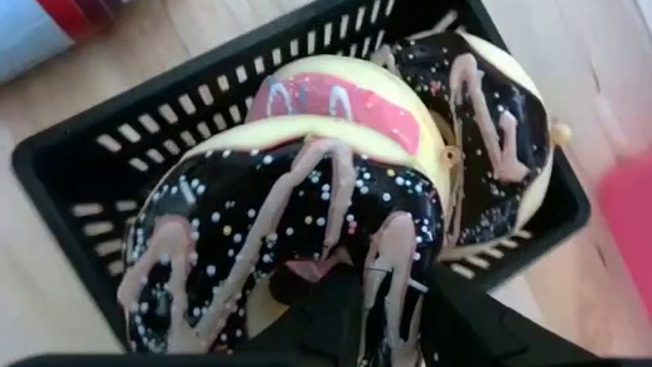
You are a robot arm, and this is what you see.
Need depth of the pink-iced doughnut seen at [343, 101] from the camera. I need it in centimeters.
Looks like 12.1 centimeters.

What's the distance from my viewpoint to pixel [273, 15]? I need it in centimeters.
About 19.2 centimeters from the camera.

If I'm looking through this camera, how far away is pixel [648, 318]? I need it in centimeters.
It's roughly 20.3 centimeters from the lens.

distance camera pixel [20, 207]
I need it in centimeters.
It's about 16.9 centimeters away.

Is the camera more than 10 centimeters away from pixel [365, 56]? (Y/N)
Y

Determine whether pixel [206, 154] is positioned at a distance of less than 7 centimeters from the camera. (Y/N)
N

